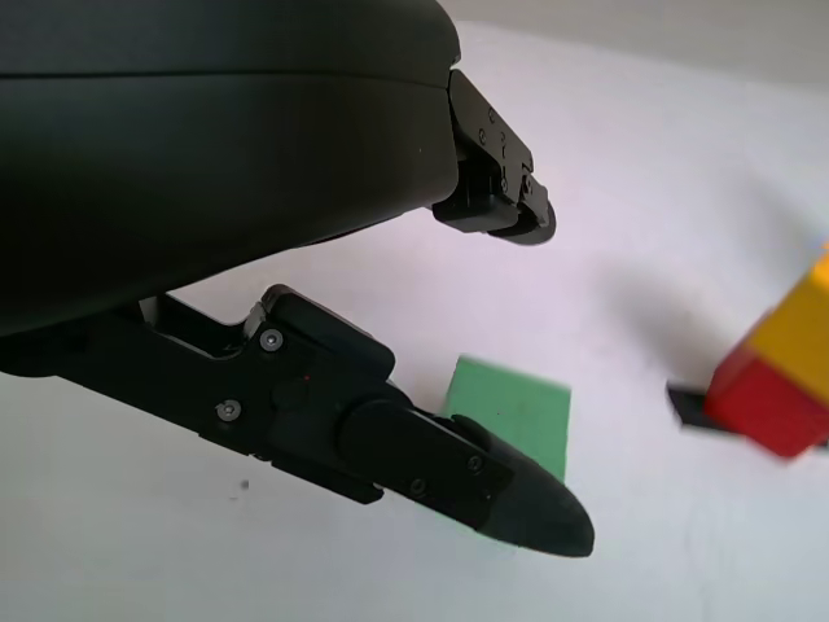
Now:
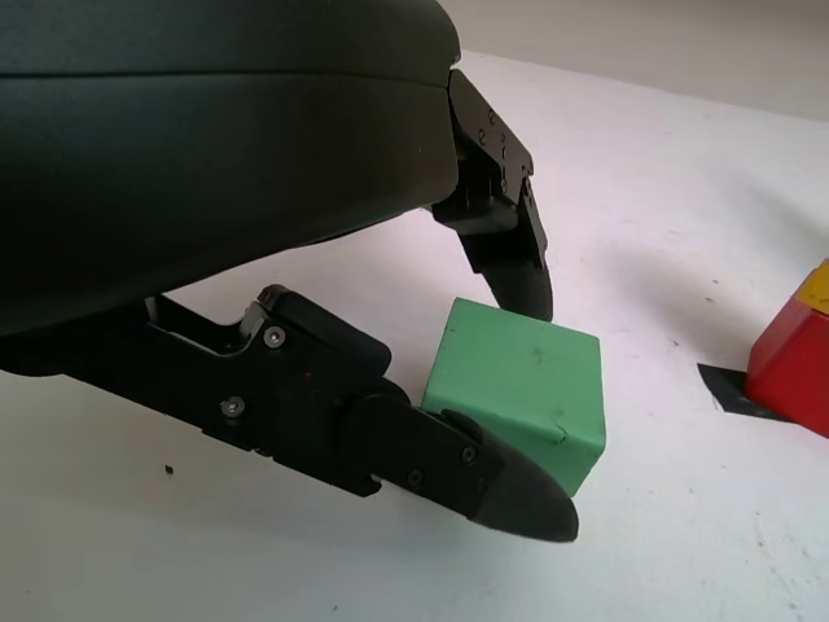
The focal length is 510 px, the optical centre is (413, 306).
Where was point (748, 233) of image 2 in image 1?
[739, 242]
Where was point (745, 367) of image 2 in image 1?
[707, 386]
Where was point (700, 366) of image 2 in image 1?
[668, 384]
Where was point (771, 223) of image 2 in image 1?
[765, 229]
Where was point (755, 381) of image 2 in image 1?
[714, 401]
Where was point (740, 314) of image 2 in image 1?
[713, 331]
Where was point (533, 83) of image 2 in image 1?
[548, 66]
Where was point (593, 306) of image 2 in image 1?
[578, 326]
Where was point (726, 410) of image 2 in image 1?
[683, 429]
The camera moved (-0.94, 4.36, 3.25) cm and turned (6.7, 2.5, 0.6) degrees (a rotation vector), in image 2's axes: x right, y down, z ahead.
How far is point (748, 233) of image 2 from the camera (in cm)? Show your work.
In image 1: (739, 242)
Lens distortion: small
With the camera's turn undone = (739, 242) rotated by (-6.7, -2.5, -0.6) degrees = (706, 300)
Parallax in y = 300 − 233 = 67 px
Pixels from centre = 300 − 306 = -6 px
Depth = (focal length × move down − pixels from centre × move ahead) / parallax = (510 × 4.36 − (-6) × 3.25) / 67 = (2223.6 − (-19.5)) / 67 = 2243.1 / 67 = 33.5 cm
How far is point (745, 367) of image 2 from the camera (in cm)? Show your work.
In image 1: (707, 386)
Lens distortion: small
With the camera's turn undone = (707, 386) rotated by (-6.7, -2.5, -0.6) degrees = (686, 443)
Parallax in y = 443 − 367 = 76 px
Pixels from centre = 443 − 306 = 137 px
Depth = (focal length × move down − pixels from centre × move ahead) / parallax = (510 × 4.36 − 137 × 3.25) / 76 = (2223.6 − 445.25) / 76 = 1778.35 / 76 = 23.4 cm
